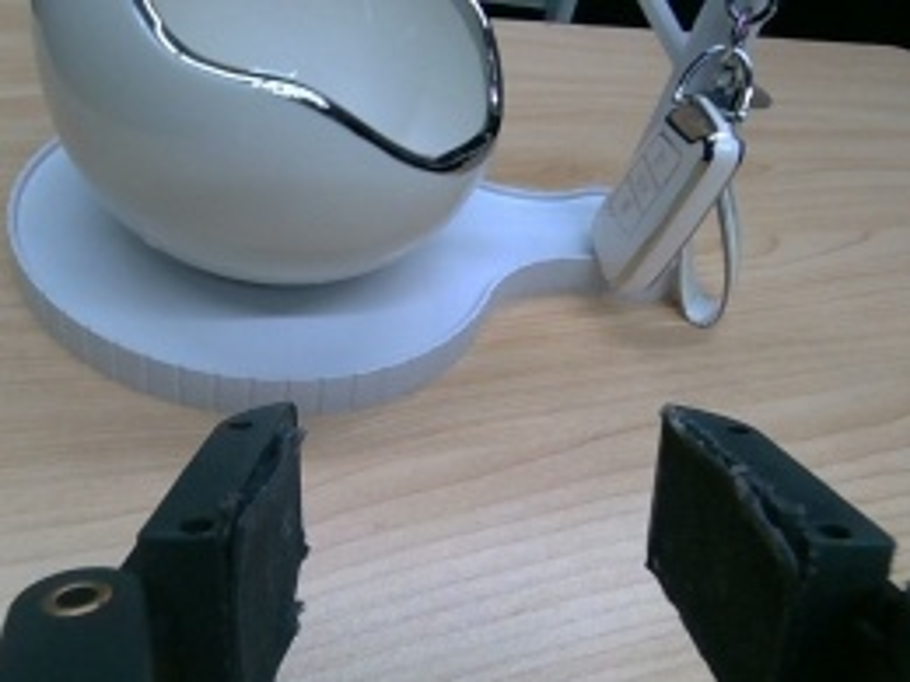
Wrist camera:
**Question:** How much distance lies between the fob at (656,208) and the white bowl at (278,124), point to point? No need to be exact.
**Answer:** ~14 centimeters

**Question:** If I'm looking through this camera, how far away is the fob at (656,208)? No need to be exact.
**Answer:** ~25 centimeters

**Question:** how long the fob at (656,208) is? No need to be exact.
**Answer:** ~7 centimeters

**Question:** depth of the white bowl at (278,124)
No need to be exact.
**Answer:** ~18 centimeters

